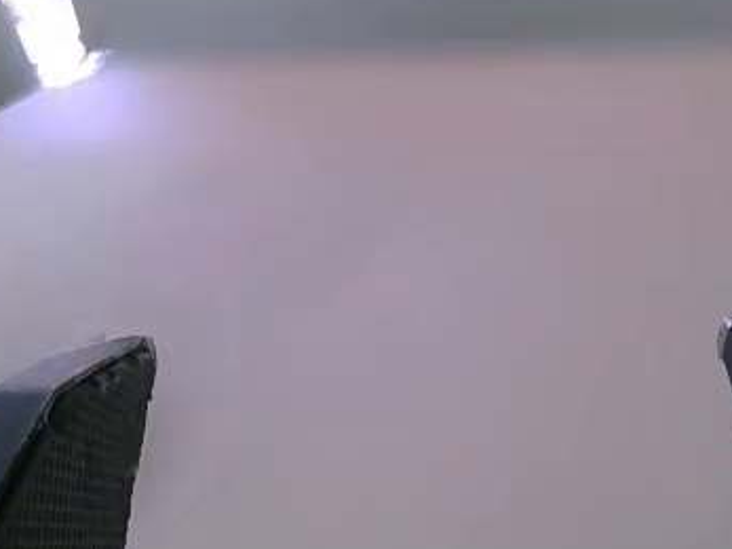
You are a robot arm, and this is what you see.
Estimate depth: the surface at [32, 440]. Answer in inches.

Around 2.7 inches.

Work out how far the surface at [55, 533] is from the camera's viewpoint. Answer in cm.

Around 7.0 centimetres.

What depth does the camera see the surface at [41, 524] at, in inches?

Around 2.7 inches.

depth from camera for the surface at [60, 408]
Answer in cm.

Around 7.3 centimetres.

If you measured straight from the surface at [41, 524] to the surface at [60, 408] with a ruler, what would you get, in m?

Around 0.010 metres.

